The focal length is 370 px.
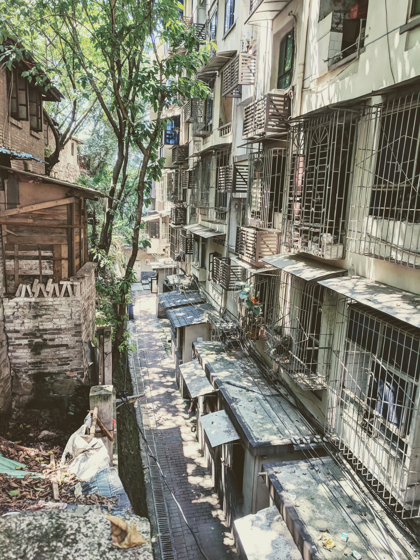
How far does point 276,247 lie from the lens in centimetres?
1081

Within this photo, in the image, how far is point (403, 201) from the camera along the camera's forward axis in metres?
5.94

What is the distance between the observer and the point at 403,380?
5914mm

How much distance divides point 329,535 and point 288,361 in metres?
4.04

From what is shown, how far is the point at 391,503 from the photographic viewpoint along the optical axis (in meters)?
6.11

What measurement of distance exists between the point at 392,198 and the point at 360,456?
180 inches

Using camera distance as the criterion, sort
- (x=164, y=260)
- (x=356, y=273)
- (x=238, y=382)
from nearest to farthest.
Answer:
(x=356, y=273) → (x=238, y=382) → (x=164, y=260)

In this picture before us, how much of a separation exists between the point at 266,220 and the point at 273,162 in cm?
172

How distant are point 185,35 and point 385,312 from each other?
8986mm

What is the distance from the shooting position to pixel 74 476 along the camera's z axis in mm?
6262

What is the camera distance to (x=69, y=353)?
875 centimetres

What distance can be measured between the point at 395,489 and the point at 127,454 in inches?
324

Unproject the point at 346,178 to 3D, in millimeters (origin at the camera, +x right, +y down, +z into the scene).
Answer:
(2740, -2043, 7527)

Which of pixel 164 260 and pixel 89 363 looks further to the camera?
pixel 164 260

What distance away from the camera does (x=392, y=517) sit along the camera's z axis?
6141 mm

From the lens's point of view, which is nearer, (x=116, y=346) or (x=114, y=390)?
(x=114, y=390)

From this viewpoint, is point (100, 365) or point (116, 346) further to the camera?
point (116, 346)

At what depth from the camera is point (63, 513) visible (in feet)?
5.25

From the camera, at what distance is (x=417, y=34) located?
5.59 meters

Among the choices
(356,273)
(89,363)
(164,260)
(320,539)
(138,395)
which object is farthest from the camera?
(164,260)

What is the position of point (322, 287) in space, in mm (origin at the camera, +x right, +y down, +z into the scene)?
(2524, 168, 8352)

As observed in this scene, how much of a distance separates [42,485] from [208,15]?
68.6 ft

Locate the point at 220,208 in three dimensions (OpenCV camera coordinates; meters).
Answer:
(0.47, -3.08, 16.14)
